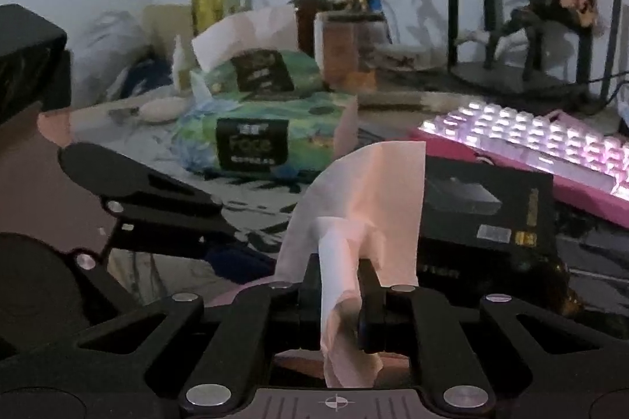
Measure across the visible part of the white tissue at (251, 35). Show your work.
True size: about 12.1 cm
Edge pixels: (192, 49), (296, 25)
Apparent size = sqrt((296 - 192)^2 + (49 - 25)^2) = 107 px
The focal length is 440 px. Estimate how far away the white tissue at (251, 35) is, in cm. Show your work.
Depth = focal length * true size / apparent size = 440 * 12.1 / 107 = 49.8 cm
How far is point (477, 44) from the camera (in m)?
0.660
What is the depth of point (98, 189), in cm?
16.4
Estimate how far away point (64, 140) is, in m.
0.443
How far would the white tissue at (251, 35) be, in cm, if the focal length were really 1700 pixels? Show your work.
Depth = focal length * true size / apparent size = 1700 * 12.1 / 107 = 192.2 cm
